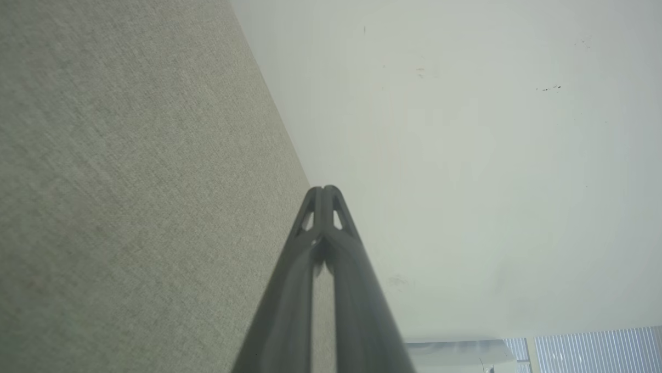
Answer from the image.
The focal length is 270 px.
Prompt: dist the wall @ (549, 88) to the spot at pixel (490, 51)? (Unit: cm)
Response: 16.0

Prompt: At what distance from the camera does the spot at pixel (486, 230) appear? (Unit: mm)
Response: 789

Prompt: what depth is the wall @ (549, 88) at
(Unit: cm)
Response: 53.0

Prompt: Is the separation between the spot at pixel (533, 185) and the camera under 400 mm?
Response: no

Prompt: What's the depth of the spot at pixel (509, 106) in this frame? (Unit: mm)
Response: 562

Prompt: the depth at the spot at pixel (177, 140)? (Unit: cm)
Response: 19.9

